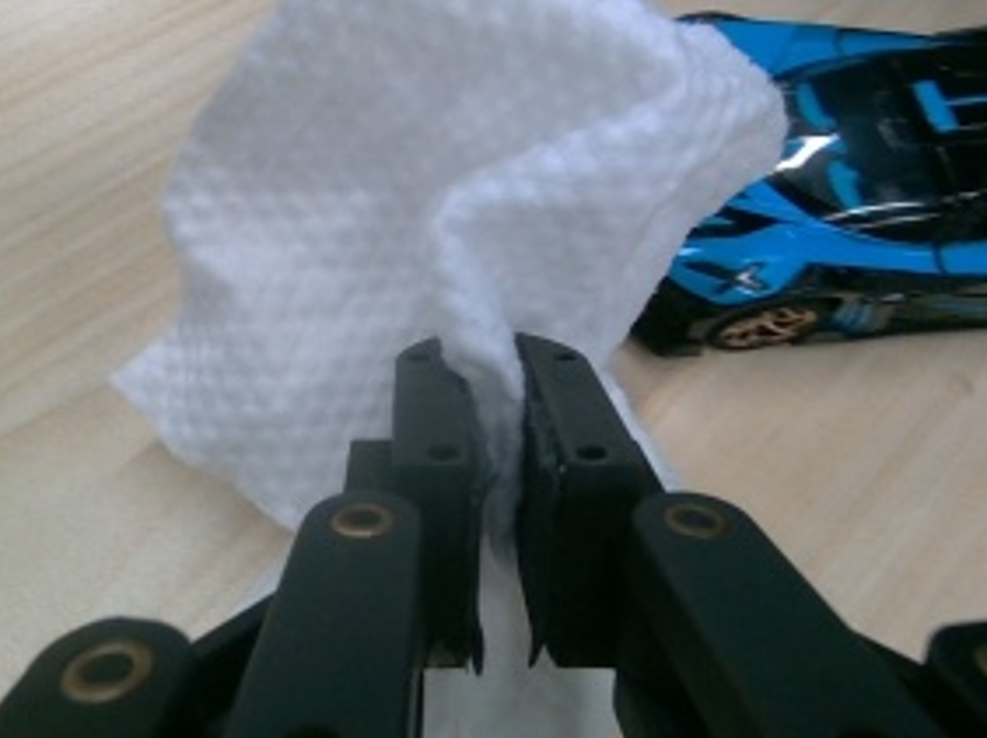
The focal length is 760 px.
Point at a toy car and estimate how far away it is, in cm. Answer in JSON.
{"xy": [950, 204], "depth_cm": 14.0}
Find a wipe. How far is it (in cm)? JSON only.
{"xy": [477, 134], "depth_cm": 9.1}
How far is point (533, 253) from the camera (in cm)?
9.1
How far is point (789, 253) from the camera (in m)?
0.136
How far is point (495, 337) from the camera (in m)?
0.088
